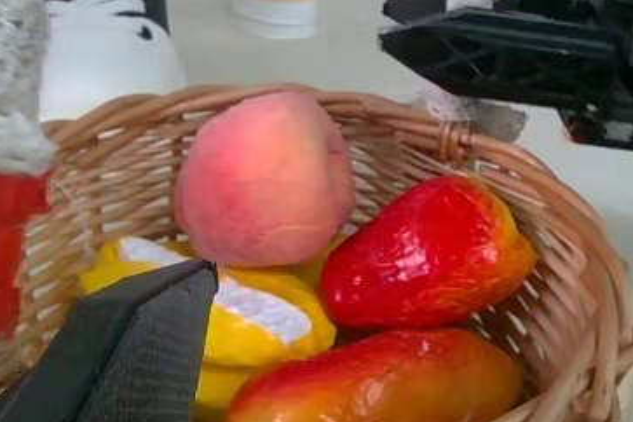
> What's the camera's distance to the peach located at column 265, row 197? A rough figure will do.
approx. 22 centimeters
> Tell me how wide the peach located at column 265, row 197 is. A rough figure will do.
approx. 6 centimeters
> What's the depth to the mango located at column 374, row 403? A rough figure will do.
approx. 19 centimeters
